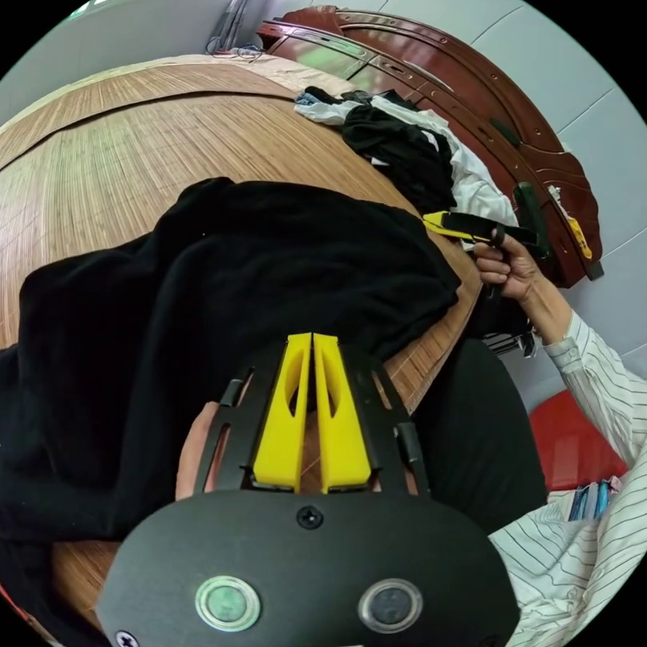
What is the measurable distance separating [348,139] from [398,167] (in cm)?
17.7

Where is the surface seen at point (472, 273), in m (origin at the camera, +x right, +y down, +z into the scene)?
(0.415, -0.144, 0.547)

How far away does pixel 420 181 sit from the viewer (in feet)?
1.719

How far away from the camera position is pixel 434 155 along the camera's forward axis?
1.606 ft

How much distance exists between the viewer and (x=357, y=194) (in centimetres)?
42.6

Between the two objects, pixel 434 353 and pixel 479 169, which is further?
pixel 479 169

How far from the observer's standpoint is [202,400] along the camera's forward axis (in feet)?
0.520

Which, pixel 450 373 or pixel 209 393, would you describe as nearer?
pixel 209 393

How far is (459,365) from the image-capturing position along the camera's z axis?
39.0 cm

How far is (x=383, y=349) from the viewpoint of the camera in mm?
264

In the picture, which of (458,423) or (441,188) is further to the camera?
(441,188)

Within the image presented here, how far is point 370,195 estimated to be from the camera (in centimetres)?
45.3

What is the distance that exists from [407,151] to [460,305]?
0.437 meters

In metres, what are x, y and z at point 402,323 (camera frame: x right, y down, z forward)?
(0.103, -0.001, 0.286)

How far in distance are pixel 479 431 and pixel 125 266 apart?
0.555 metres

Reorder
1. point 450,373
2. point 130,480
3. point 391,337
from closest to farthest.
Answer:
point 130,480
point 391,337
point 450,373

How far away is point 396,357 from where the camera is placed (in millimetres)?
286

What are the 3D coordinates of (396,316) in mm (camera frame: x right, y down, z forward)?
(94, -10, 282)

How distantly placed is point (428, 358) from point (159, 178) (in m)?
0.482

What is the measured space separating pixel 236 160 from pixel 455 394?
57.3cm

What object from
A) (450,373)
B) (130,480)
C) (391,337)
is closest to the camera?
(130,480)

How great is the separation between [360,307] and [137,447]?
25.6 cm

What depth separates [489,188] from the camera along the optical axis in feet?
1.722
